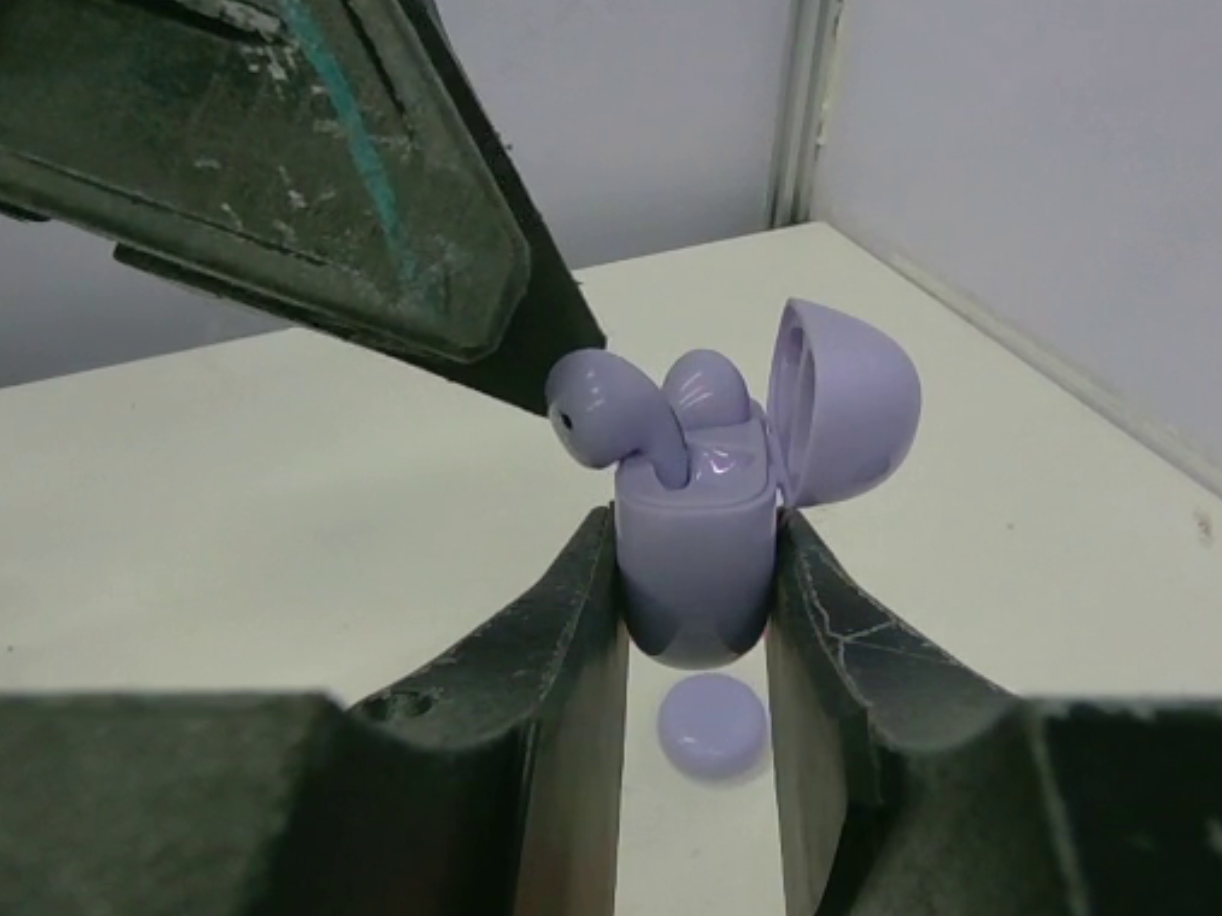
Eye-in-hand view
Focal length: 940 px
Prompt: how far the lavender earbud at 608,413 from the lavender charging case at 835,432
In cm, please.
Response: 2.9 cm

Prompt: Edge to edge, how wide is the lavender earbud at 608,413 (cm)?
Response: 1.3 cm

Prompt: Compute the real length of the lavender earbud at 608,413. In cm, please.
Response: 1.9 cm

